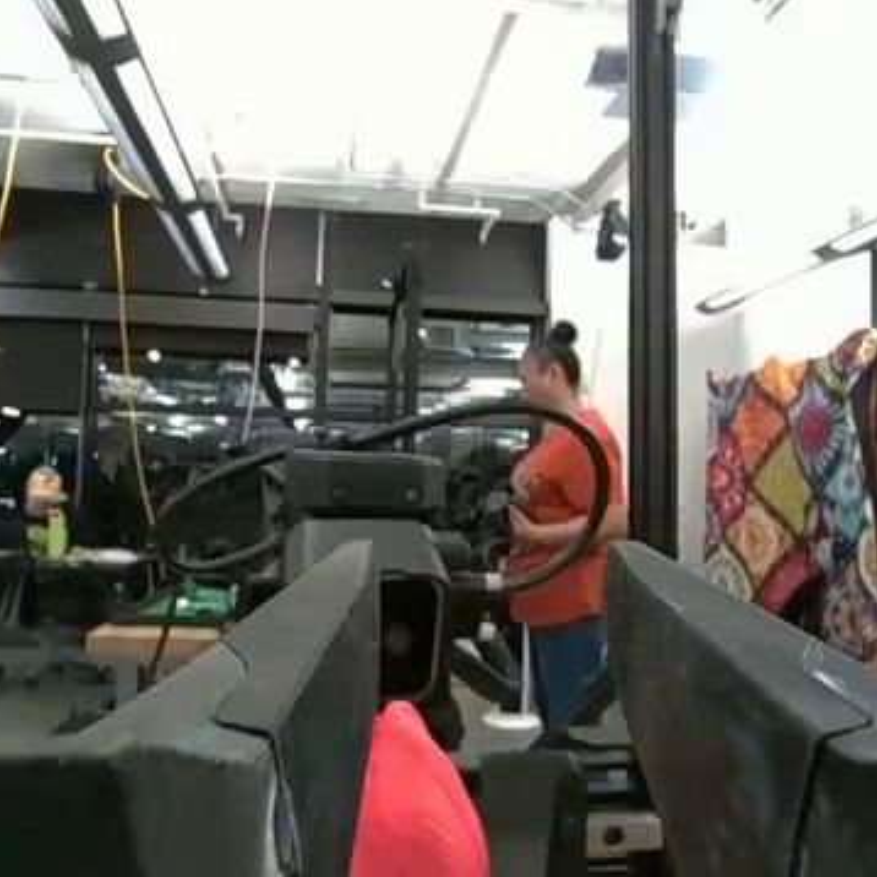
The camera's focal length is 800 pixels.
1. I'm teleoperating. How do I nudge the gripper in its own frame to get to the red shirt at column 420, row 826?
1.0 cm to the left, 6.9 cm down and 2.5 cm forward
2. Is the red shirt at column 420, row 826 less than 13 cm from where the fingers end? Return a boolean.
true
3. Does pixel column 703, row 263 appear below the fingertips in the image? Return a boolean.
false
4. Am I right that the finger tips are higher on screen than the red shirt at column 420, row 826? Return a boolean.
true
